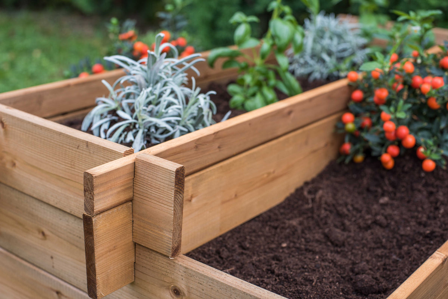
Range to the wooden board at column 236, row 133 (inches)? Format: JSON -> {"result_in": 47.2}
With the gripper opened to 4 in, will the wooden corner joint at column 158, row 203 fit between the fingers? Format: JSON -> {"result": true}
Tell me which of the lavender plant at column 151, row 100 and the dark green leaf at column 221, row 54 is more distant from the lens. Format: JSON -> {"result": "dark green leaf"}
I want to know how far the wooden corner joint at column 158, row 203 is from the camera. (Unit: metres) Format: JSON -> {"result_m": 1.004}
